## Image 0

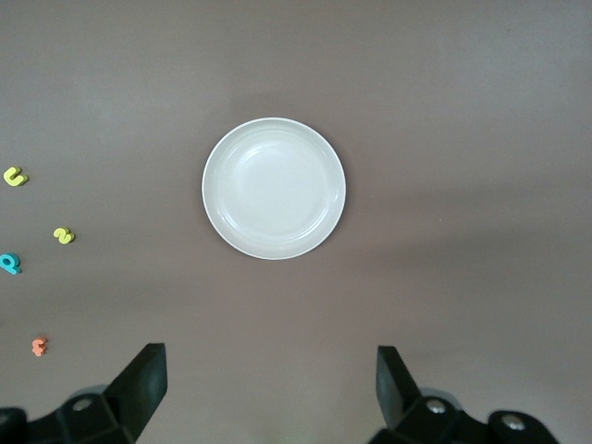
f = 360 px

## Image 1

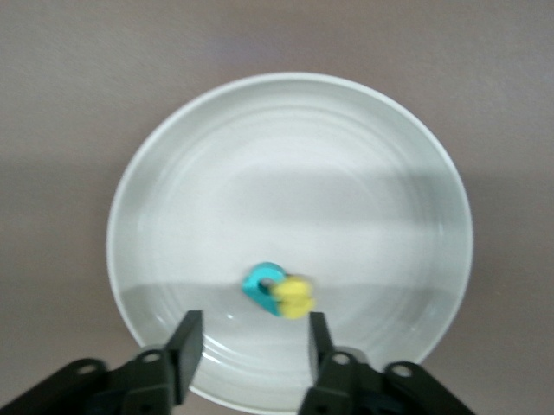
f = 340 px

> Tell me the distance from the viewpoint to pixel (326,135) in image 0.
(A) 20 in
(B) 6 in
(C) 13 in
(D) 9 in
A
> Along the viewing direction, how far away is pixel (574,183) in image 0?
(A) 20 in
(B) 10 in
A
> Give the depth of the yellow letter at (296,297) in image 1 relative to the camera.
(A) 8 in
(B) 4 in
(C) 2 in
A
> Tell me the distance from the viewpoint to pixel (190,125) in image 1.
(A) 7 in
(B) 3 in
A
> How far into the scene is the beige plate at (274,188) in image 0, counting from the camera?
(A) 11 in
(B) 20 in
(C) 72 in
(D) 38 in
B
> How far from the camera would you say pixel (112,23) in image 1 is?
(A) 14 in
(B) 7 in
B
